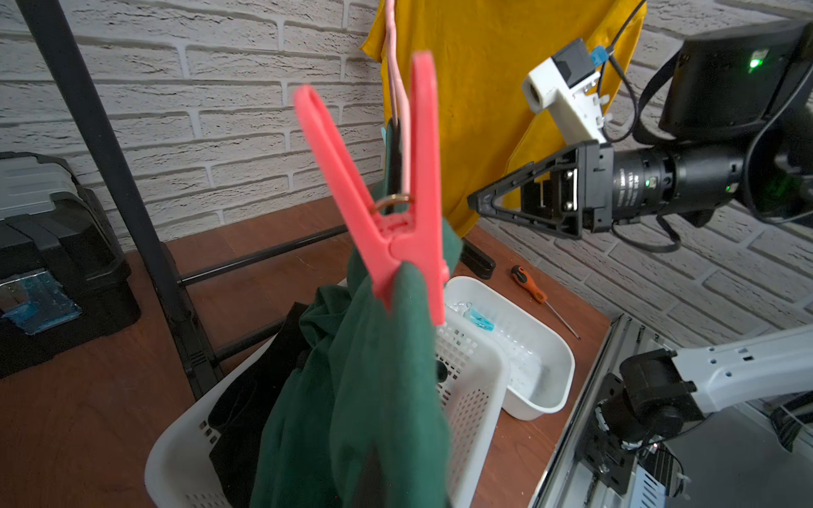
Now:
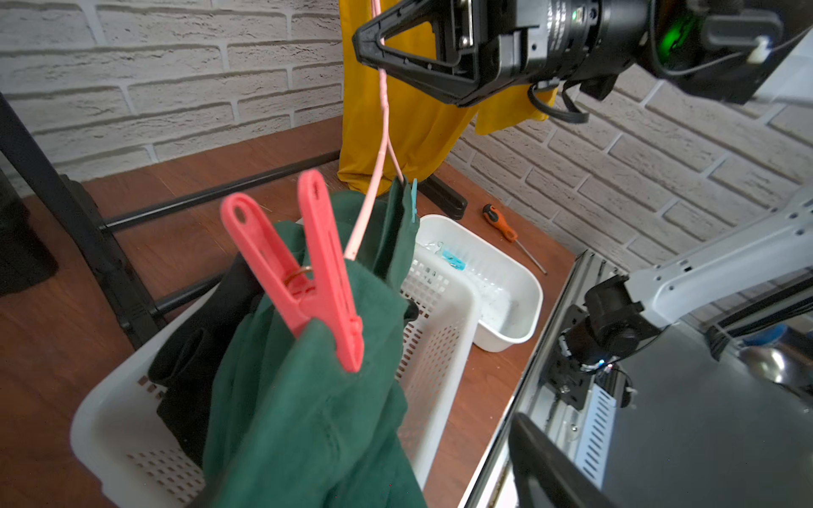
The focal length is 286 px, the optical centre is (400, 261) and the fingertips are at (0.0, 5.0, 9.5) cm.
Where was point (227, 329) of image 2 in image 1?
[276, 382]
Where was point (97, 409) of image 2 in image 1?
[166, 447]
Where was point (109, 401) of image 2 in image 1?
[176, 441]
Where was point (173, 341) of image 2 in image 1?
[231, 390]
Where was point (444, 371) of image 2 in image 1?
[472, 437]
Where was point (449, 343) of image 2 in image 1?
[478, 408]
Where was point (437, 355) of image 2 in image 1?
[465, 420]
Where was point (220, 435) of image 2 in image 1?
[267, 483]
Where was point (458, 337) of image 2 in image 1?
[487, 402]
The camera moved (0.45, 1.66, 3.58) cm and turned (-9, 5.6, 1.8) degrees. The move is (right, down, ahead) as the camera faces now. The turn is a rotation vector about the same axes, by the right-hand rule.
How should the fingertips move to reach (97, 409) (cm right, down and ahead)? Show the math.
Match in image 1: (166, 447)
Lens distortion: small
With the camera's turn undone = (166, 447) rotated by (9, -5.6, -1.8) degrees = (145, 408)
Shift in x = 145 - 97 = 48 px
Pixels from centre = 145 - 400 = -255 px
Depth = (focal length × move right - pixels from centre × move ahead) / shift = (286 × 0.45 - (-255) × 3.58) / 48 = (128.7 - (-912.9)) / 48 = 1041.6 / 48 = 21.7 cm
Right of the camera ≈ -23.2 cm
Down from the camera ≈ 10.5 cm
From the fingertips = (right, down, depth) - fingertips = (-23.2, 10.5, 21.7) - (0.0, 5.0, 9.5) = (-23.2, 5.5, 12.2) cm
Is that point where the fingertips would close? no
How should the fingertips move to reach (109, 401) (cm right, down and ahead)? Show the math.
Match in image 1: (176, 441)
Lens distortion: small
With the camera's turn undone = (176, 441) rotated by (9, -5.6, -1.8) degrees = (155, 402)
Shift in x = 155 - 109 = 46 px
Pixels from centre = 155 - 400 = -245 px
Depth = (focal length × move right - pixels from centre × move ahead) / shift = (286 × 0.45 - (-245) × 3.58) / 46 = (128.7 - (-877.1)) / 46 = 1005.8 / 46 = 21.9 cm
Right of the camera ≈ -22.4 cm
Down from the camera ≈ 10.1 cm
From the fingertips = (right, down, depth) - fingertips = (-22.4, 10.1, 21.9) - (0.0, 5.0, 9.5) = (-22.4, 5.1, 12.4) cm
Is that point where the fingertips would close? no
